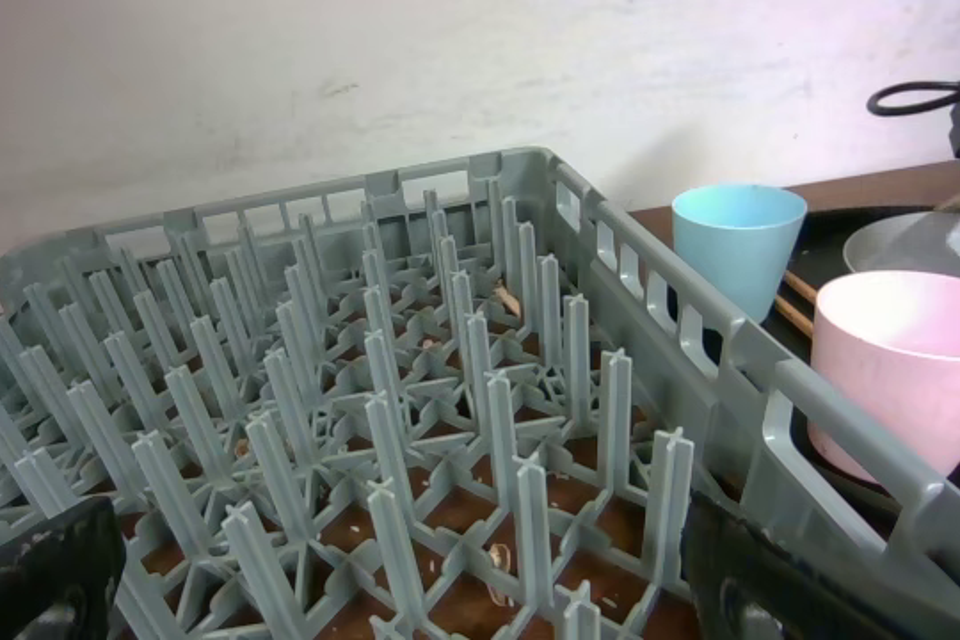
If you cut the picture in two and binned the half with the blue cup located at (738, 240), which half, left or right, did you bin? right
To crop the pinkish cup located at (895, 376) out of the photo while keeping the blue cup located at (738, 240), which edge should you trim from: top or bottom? bottom
